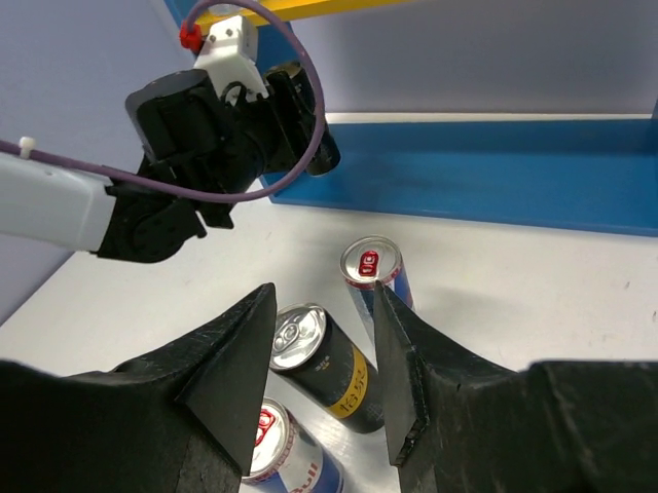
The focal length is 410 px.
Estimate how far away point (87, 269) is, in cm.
67.5
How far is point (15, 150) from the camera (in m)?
0.270
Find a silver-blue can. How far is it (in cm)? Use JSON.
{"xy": [371, 261], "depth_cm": 33.3}
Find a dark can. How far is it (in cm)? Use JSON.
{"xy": [314, 354], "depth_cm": 27.4}
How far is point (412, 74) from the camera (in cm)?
65.1
